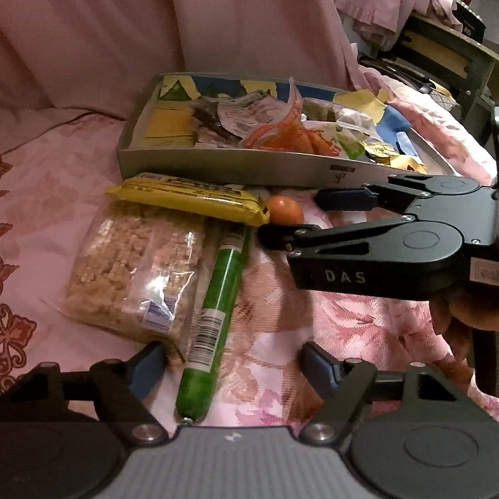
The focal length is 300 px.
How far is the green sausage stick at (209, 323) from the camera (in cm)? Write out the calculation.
Actual span: about 1.8 cm
Edge pixels: (197, 320), (228, 328)
Span in pixels = sqrt((228 - 197)^2 + (328 - 320)^2) = 32 px
Depth = focal length * actual span / span in pixels = 300 * 1.8 / 32 = 16.9 cm
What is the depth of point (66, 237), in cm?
17.9
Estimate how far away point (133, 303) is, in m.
0.149
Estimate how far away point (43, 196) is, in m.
0.198
